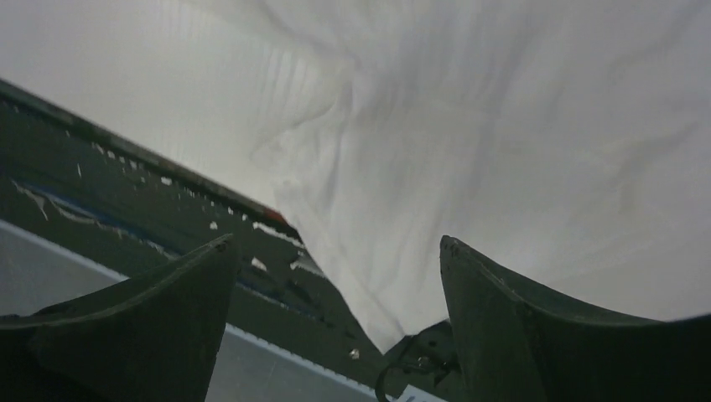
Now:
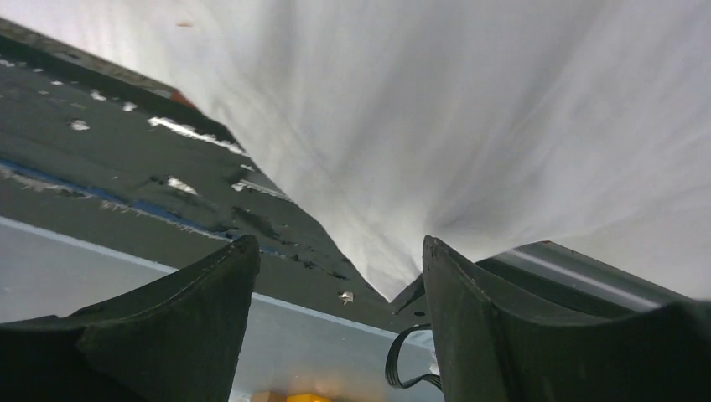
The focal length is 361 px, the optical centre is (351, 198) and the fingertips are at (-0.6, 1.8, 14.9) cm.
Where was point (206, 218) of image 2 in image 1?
[268, 287]
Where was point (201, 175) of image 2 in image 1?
[272, 257]
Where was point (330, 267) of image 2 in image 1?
[344, 327]
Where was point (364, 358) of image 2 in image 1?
out of view
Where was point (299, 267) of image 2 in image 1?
[324, 328]
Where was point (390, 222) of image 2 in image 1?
[384, 292]
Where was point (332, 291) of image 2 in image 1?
[344, 350]
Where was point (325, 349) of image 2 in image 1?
out of view
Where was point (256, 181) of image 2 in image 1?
[304, 262]
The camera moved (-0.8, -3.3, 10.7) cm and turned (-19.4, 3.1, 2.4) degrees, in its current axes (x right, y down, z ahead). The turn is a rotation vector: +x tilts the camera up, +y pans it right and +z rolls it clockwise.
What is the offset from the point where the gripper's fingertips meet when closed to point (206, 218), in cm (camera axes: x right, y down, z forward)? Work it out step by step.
Same point in image 1: (268, 287)
Lens distortion: small
Without the rotation = (268, 287) rotated by (19.4, -3.1, -2.4) degrees = (251, 167)
Disparity in y = 167 − 218 = -51 px
Pixels from centre = 167 − 198 = -31 px
Depth = (focal length × move down − pixels from centre × move ahead) ÷ disparity = (361 × (-3.3) − (-31) × 10.7) ÷ (-51) = (-1191.3 − (-331.7)) ÷ (-51) = -859.6 ÷ (-51) = 16.9 cm
Right of the camera = (x − centre x) × depth ÷ focal length = (206 − 351) × 16.9 ÷ 361 = -6.8 cm
Down from the camera = (y − centre y) × depth ÷ focal length = (218 − 198) × 16.9 ÷ 361 = 0.9 cm
From the fingertips = (right, down, depth) − fingertips = (-6.8, 0.9, 16.9) − (-0.6, 1.8, 14.9) = (-6.2, -0.9, 2.0) cm
Would the fingertips close on that exact spot? no
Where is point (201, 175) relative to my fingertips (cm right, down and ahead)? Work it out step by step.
Same point in image 1: (272, 257)
Lens distortion: small
Without the rotation = (272, 257) rotated by (19.4, -3.1, -2.4) degrees = (251, 137)
Disparity in x = 251 − 201 = 50 px
Pixels from centre = 251 − 351 = -100 px
Depth = (focal length × move right − pixels from centre × move ahead) ÷ disparity = (361 × (-0.8) − (-100) × 10.7) ÷ 50 = (-288.8 − (-1070)) ÷ 50 = 781.2 ÷ 50 = 15.6 cm
Right of the camera = (x − centre x) × depth ÷ focal length = (201 − 351) × 15.6 ÷ 361 = -6.5 cm
Down from the camera = (y − centre y) × depth ÷ focal length = (175 − 198) × 15.6 ÷ 361 = -1.0 cm
From the fingertips = (right, down, depth) − fingertips = (-6.5, -1.0, 15.6) − (-0.6, 1.8, 14.9) = (-5.9, -2.8, 0.7) cm
Would the fingertips close on that exact spot? no
